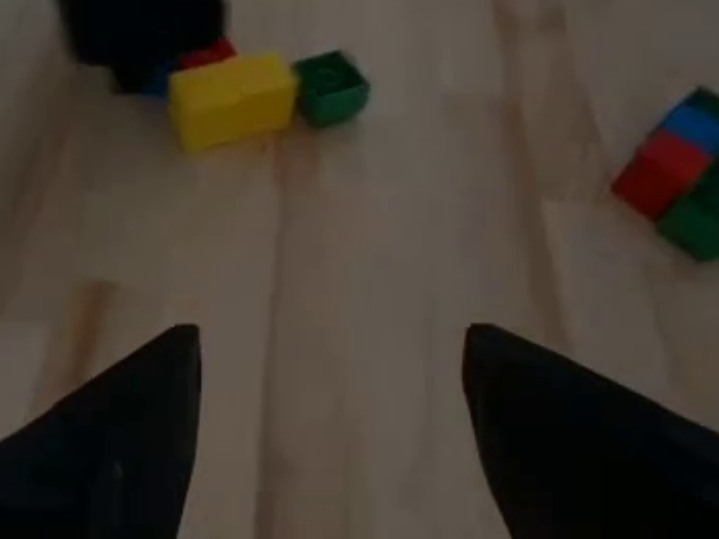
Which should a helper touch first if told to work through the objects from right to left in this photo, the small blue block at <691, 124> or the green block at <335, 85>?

the small blue block

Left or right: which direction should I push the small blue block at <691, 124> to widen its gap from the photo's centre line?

right

